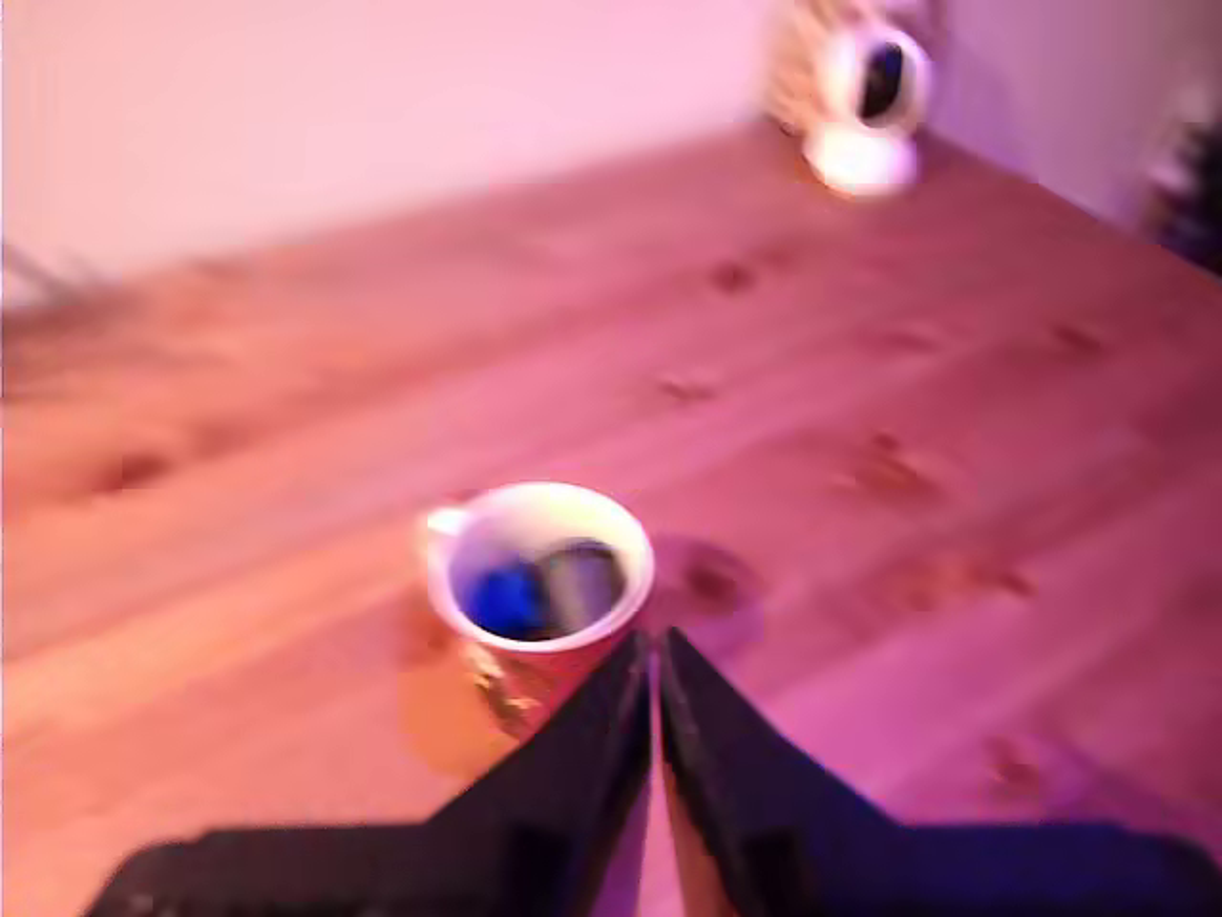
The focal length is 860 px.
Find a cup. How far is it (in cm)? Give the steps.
Location: (510, 524)
Edge pixels: (458, 634), (641, 531)
Span in pixels = √((641 − 458)² + (634 − 531)²) = 210 px
Actual span ≈ 8.1 cm
Distance = focal length × actual span / span in pixels = 860 × 8.1 / 210 = 33.2 cm
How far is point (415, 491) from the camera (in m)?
0.470
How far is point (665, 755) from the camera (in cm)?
10.9
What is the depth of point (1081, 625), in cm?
40.5
